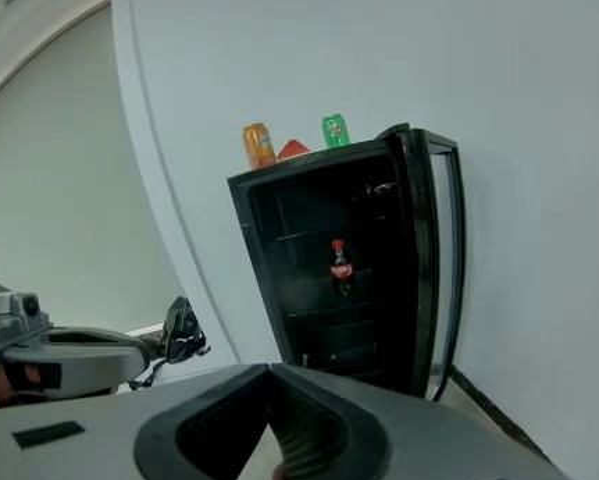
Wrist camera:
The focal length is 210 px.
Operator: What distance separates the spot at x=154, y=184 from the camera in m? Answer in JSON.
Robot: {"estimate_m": 0.710}
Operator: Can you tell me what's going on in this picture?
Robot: A gripper faces a small open fridge with a bottle of cola inside and two drink cans standing on top, set against a plain wall.
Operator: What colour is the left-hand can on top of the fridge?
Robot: Mostly orange
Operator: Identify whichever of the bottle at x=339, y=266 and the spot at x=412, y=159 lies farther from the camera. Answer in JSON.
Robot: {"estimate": "bottle at x=339, y=266"}
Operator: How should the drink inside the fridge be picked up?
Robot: Grip it gently around the body, keep it upright and clear the shelf before pulling it out.
